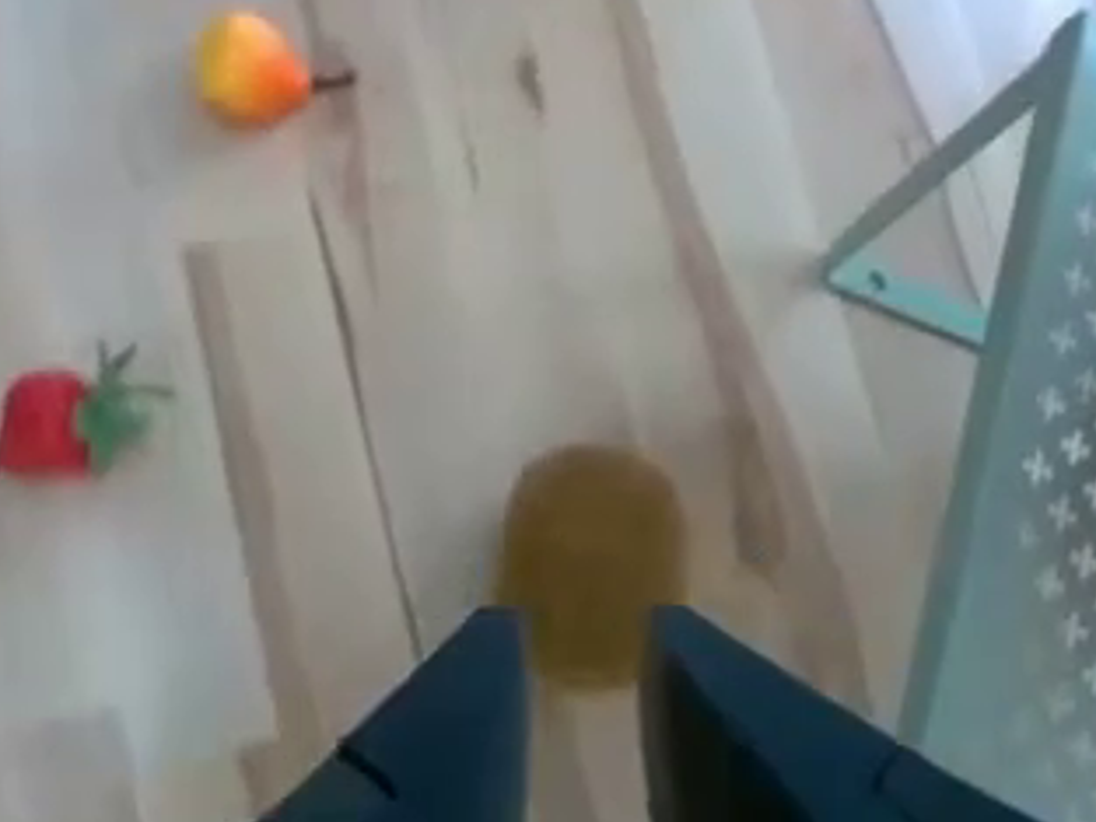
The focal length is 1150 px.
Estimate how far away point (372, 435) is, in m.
0.358
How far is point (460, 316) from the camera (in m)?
0.372
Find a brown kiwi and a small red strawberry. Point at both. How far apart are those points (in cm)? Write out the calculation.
Brown kiwi: pixel (593, 526), depth ≈ 32.2 cm
Small red strawberry: pixel (71, 421), depth ≈ 31.7 cm
Difference in the image plane ≈ 14.8 cm
Depth difference = 32.2 - 31.7 = 0.5 cm
Straight-line distance = sqrt(difference in the image plane^2 + depth difference^2) = sqrt(14.8^2 + 0.5^2) = 14.8 cm
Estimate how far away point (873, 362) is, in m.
0.399
